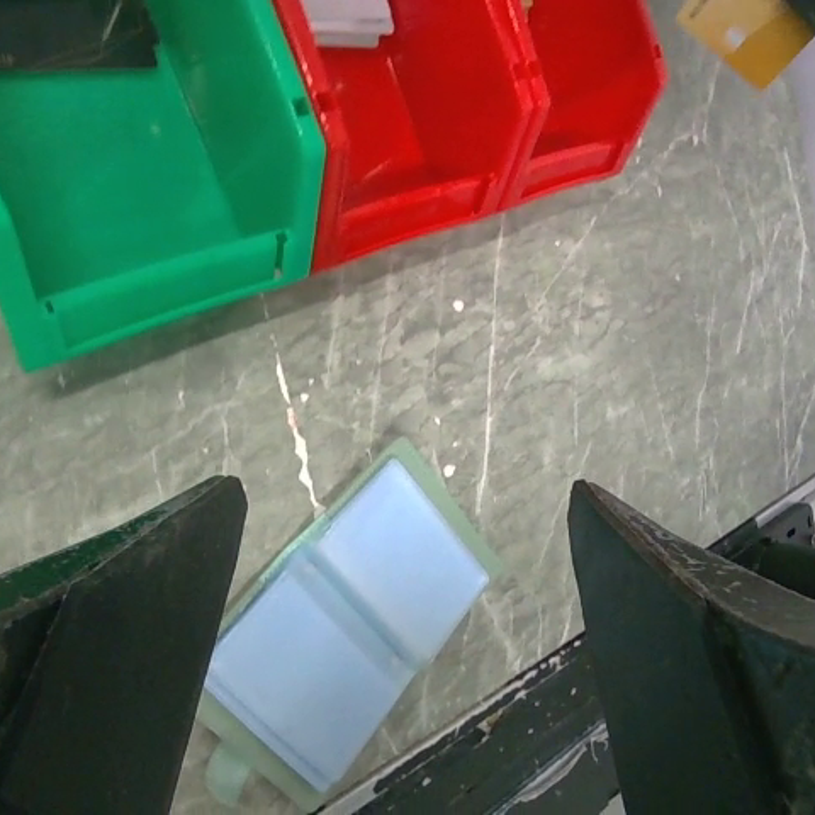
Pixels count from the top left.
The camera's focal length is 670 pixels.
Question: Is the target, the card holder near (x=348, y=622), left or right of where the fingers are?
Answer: Left.

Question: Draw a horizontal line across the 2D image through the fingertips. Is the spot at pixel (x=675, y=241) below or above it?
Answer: Above.

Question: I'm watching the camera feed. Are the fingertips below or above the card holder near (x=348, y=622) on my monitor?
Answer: Above.

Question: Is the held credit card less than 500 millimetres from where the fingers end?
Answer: Yes.

